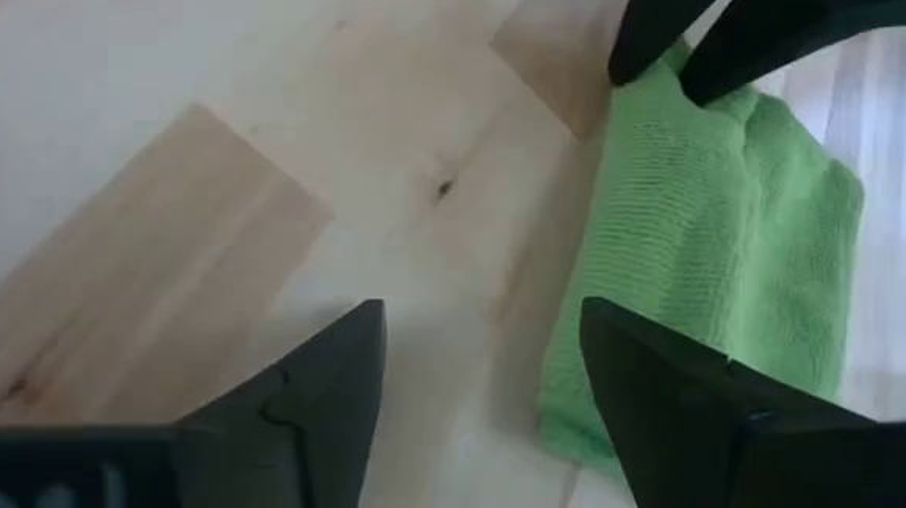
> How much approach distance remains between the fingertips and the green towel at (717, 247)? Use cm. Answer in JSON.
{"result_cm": 4.3}
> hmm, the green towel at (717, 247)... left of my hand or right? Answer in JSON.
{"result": "right"}
